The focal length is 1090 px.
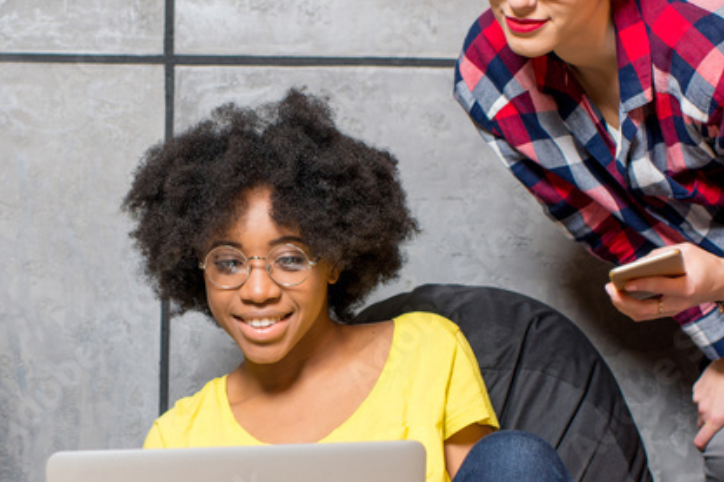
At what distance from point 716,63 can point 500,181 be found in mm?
677

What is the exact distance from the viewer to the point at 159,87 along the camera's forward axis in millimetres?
2121

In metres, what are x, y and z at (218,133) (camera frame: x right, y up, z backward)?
(-0.23, 0.17, -1.76)

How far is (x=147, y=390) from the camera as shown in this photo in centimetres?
211

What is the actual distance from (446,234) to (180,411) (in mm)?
754

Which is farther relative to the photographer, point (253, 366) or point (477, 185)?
point (477, 185)

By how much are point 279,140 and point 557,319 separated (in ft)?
1.97

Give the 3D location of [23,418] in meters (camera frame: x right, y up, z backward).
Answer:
(-0.66, -0.35, -2.07)

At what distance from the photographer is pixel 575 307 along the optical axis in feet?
7.23

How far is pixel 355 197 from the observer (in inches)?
66.9

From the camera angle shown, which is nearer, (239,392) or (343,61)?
(239,392)

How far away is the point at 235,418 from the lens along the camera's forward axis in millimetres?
1602

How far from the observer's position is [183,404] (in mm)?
1646

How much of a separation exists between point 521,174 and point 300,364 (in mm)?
511

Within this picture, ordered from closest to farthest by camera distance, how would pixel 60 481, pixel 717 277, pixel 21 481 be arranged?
pixel 60 481, pixel 717 277, pixel 21 481

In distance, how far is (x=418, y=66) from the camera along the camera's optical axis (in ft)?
7.18

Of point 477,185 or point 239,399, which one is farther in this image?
point 477,185

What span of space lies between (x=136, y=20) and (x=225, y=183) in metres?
0.65

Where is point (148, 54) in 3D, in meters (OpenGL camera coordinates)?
(-0.41, 0.36, -2.12)

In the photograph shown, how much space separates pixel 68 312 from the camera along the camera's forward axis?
2.08 m

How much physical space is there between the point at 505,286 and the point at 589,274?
0.17m

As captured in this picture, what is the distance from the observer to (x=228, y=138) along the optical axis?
5.68 feet

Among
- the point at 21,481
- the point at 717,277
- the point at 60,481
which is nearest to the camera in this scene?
the point at 60,481
